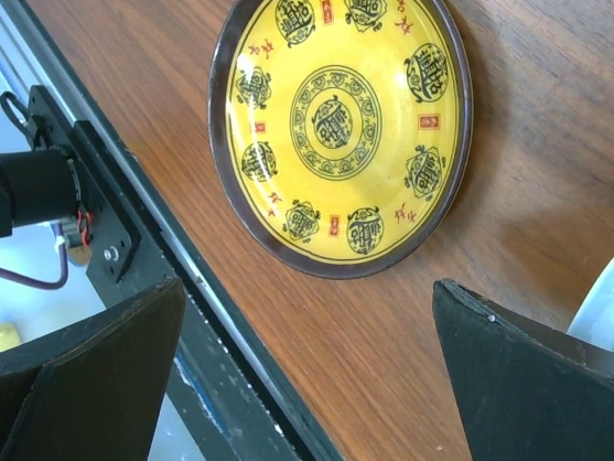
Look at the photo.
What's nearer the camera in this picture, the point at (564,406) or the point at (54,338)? the point at (564,406)
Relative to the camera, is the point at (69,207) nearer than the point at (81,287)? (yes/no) yes
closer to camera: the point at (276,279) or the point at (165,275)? the point at (276,279)
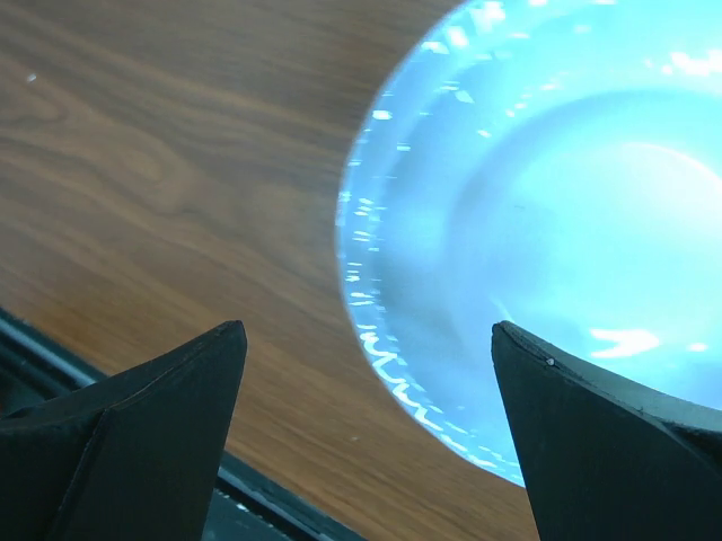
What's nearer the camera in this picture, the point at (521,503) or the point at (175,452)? the point at (175,452)
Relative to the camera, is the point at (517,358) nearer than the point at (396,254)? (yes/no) yes
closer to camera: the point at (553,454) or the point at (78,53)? the point at (553,454)
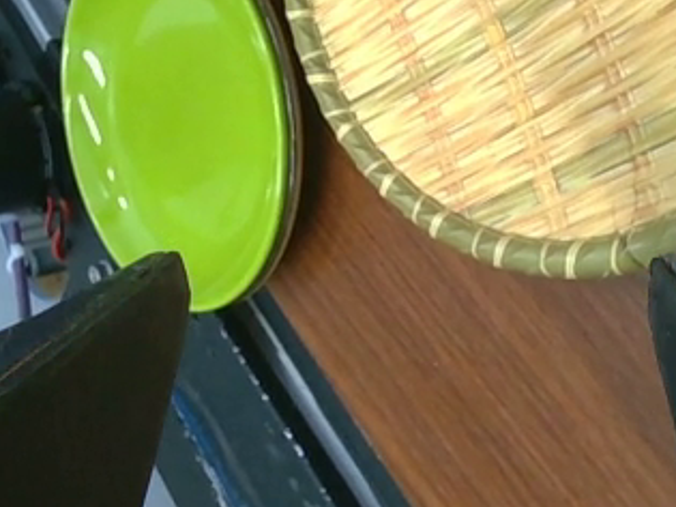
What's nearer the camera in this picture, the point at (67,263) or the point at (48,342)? the point at (48,342)
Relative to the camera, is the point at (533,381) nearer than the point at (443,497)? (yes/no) yes
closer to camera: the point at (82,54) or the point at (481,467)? the point at (481,467)
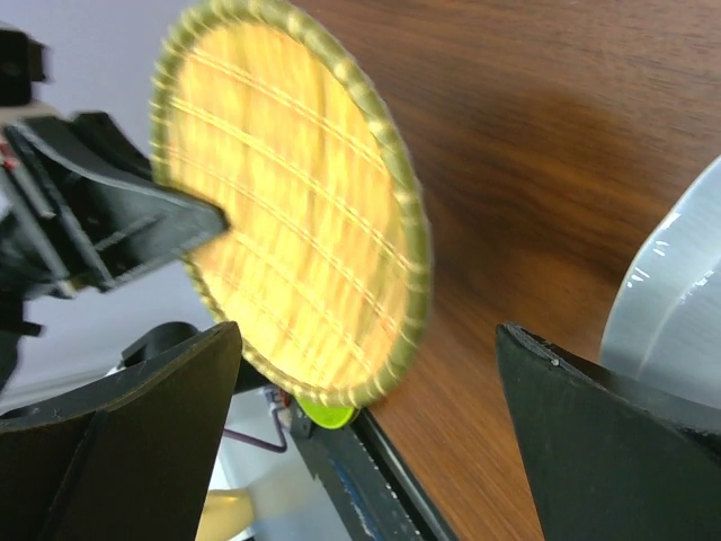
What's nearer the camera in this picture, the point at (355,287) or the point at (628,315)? the point at (628,315)
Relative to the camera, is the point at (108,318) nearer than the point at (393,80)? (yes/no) no
